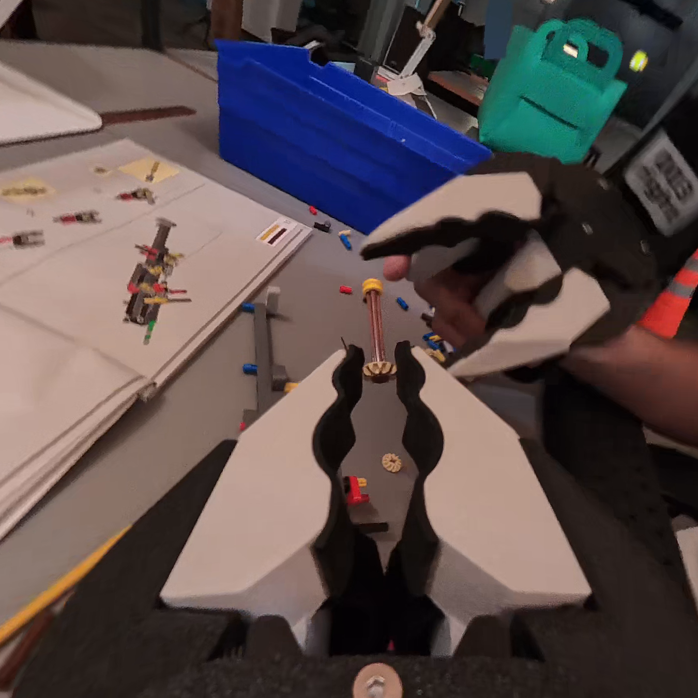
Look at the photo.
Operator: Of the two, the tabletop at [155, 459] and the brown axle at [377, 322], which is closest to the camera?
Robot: the brown axle
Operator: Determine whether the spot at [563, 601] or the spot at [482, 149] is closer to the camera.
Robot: the spot at [563, 601]
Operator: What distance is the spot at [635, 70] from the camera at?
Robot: 4911 millimeters
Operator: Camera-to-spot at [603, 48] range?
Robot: 1087 millimeters
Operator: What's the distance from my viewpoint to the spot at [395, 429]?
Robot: 275 millimeters
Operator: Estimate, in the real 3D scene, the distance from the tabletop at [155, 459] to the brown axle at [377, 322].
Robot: 136 millimeters
